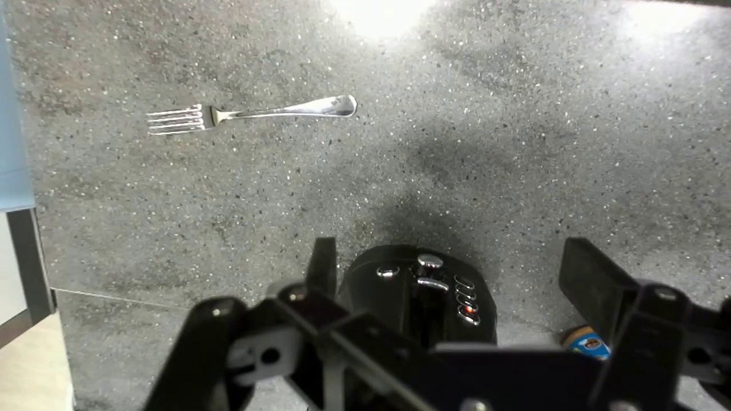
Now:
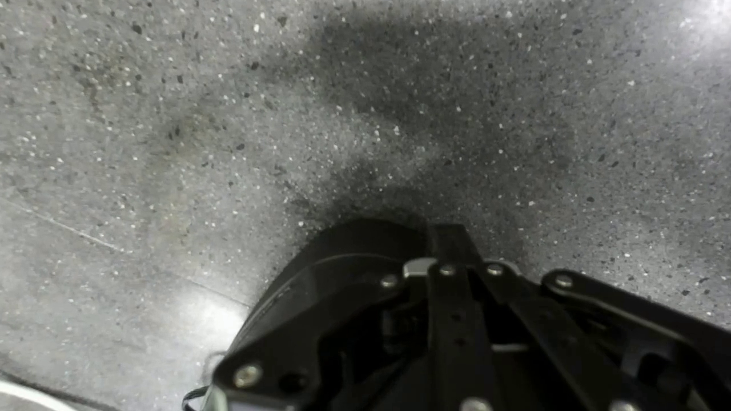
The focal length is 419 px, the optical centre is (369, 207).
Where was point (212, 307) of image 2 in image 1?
hidden
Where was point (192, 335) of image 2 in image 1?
hidden
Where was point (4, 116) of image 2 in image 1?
[176, 258]
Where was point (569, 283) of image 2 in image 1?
on the gripper
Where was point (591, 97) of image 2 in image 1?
[439, 149]
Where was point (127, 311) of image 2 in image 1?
hidden
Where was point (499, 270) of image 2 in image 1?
on the gripper
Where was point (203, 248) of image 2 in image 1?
hidden
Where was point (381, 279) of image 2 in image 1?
on the gripper
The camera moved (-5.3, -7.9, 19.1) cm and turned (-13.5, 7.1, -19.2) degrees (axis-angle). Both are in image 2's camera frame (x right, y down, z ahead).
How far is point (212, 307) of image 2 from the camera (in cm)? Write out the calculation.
Same point in image 1: hidden, so can't triangulate
Estimated depth ≈ 30.1 cm
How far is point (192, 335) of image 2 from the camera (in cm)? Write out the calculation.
Same point in image 1: hidden, so can't triangulate
Estimated depth ≈ 32.2 cm
